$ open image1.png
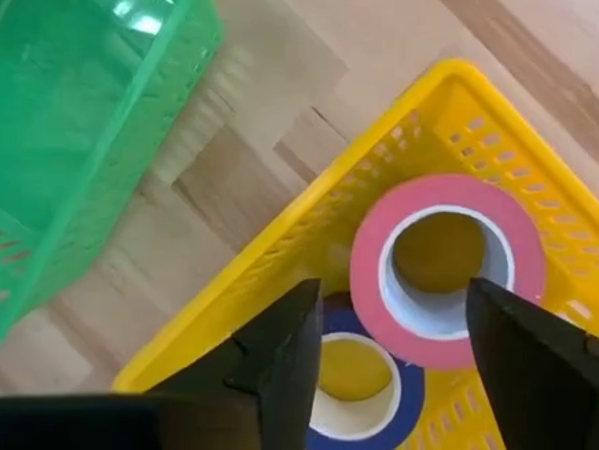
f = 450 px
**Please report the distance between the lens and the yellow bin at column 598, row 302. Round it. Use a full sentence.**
From the viewpoint of this photo, the yellow bin at column 598, row 302 is 0.15 m away.

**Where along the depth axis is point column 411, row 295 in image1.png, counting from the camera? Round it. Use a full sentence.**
Point column 411, row 295 in image1.png is at a depth of 0.17 m.

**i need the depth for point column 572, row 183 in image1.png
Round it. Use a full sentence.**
In camera coordinates, point column 572, row 183 in image1.png has a depth of 0.12 m.

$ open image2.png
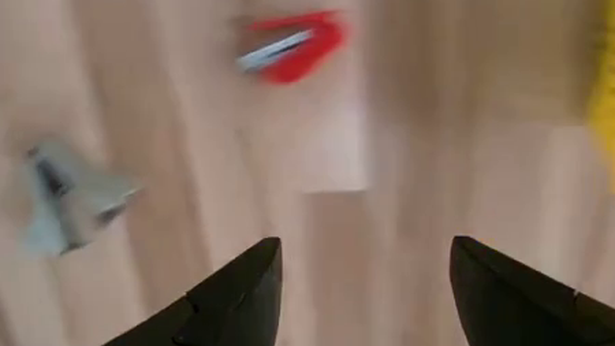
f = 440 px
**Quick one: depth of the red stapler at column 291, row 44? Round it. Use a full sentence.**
The camera is separated from the red stapler at column 291, row 44 by 0.20 m.

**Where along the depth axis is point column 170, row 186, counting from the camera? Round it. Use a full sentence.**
The camera sees point column 170, row 186 at a depth of 0.24 m.

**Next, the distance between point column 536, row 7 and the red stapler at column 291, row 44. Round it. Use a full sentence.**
Measured point to point, point column 536, row 7 and the red stapler at column 291, row 44 are 0.11 m apart.

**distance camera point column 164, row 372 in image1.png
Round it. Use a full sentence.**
Point column 164, row 372 in image1.png lies at roughly 0.16 m from the camera.

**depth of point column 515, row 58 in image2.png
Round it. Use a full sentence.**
The camera's distance to point column 515, row 58 in image2.png comes out to 0.19 m.

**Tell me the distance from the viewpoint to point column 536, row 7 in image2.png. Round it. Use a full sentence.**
The camera sees point column 536, row 7 in image2.png at a depth of 0.19 m.

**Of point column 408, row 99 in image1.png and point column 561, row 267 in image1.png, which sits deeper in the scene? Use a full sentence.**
As for point column 408, row 99 in image1.png and point column 561, row 267 in image1.png, the farther away is point column 561, row 267 in image1.png.

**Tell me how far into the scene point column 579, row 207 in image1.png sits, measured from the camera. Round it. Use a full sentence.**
Along the camera's viewing axis, point column 579, row 207 in image1.png is 0.12 m out.

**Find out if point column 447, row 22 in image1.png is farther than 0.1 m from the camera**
yes

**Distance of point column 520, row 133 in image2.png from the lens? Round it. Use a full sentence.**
The photo places point column 520, row 133 in image2.png at a depth of 0.21 m.

